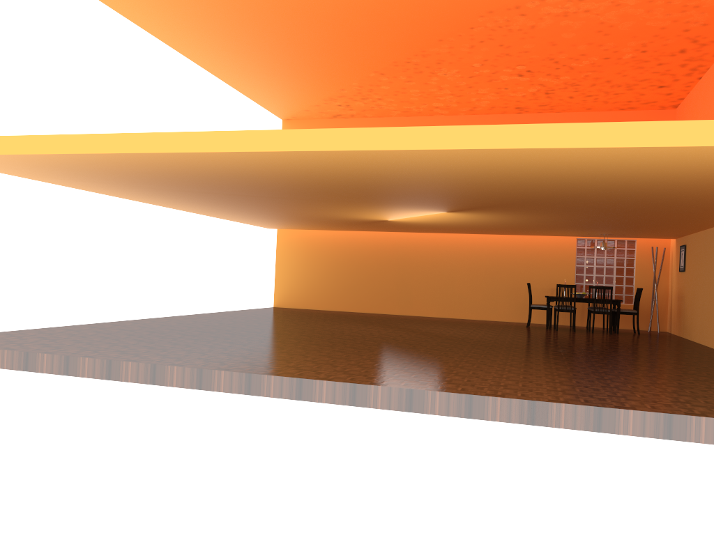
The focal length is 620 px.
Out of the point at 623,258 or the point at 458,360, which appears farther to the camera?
the point at 623,258

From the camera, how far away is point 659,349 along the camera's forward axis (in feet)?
26.8

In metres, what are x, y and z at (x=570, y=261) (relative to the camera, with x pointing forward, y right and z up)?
(12.09, 4.18, 0.12)

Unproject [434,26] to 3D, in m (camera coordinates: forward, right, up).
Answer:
(8.34, 1.05, 3.25)

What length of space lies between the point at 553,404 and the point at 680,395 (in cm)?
124

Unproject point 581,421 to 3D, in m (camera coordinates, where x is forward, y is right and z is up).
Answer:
(4.09, 1.48, -1.02)

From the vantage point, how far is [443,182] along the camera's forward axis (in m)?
5.86

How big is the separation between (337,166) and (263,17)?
4.05m

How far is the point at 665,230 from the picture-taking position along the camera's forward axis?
9.61 metres

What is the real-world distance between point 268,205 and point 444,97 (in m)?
4.74

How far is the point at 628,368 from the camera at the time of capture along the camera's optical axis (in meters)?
6.04

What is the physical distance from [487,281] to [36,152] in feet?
29.7

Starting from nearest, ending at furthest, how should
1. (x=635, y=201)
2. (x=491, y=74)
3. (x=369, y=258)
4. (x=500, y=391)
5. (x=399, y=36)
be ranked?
(x=500, y=391), (x=635, y=201), (x=399, y=36), (x=491, y=74), (x=369, y=258)

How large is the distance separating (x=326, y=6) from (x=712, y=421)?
642 centimetres

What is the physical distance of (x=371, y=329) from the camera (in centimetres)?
923

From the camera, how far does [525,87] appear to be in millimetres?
10747

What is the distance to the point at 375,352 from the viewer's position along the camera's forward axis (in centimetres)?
639

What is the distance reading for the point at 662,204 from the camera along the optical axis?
6712mm

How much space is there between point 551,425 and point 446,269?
28.5ft

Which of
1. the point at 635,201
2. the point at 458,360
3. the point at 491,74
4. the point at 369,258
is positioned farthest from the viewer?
the point at 369,258

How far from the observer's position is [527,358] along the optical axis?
21.4ft

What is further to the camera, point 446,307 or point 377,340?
point 446,307

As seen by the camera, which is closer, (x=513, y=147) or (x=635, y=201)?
(x=513, y=147)
